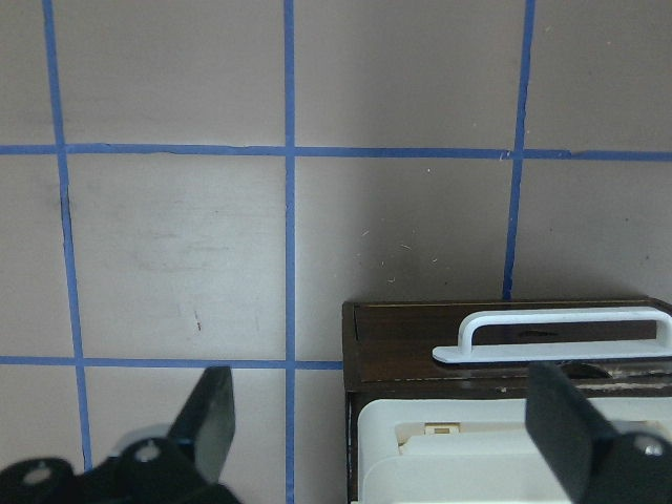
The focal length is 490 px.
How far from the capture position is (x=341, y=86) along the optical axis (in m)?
0.497

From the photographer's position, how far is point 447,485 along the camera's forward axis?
0.244 m

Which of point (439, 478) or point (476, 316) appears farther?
point (476, 316)

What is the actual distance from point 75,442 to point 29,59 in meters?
0.420

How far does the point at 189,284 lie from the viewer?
0.532m

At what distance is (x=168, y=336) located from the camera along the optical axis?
54.3 cm

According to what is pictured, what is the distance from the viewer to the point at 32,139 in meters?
0.503

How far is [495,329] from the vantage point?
1.491 feet

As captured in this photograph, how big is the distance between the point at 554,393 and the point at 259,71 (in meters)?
0.449

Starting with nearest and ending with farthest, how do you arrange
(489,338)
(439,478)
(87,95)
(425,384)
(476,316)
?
(439,478) < (425,384) < (476,316) < (489,338) < (87,95)

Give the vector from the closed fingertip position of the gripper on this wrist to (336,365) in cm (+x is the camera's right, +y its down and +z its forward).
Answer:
(-2.1, 9.1, 39.0)

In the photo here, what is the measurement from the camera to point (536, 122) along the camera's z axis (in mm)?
505

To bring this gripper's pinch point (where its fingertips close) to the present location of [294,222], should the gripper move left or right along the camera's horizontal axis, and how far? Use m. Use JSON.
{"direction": "left", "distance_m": 0.065}

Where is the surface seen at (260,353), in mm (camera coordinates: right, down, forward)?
(-93, 115, 547)

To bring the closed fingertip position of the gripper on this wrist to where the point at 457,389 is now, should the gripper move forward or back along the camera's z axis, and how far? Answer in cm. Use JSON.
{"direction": "forward", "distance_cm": 17.7}

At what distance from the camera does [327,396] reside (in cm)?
55.6

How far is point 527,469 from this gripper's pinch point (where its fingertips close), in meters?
0.152

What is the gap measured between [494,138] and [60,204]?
458 mm

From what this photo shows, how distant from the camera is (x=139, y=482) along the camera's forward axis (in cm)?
9.0

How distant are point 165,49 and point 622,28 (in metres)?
0.457

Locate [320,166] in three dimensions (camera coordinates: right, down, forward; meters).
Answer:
(-0.025, -0.087, 0.511)

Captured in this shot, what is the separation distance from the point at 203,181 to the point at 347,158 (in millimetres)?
152

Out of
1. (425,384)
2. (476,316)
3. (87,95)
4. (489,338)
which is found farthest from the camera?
(87,95)

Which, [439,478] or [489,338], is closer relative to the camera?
[439,478]

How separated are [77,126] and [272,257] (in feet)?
0.785

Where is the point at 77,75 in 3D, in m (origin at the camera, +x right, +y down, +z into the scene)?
(-0.269, -0.176, 0.492)

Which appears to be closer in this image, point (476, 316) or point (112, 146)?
point (476, 316)
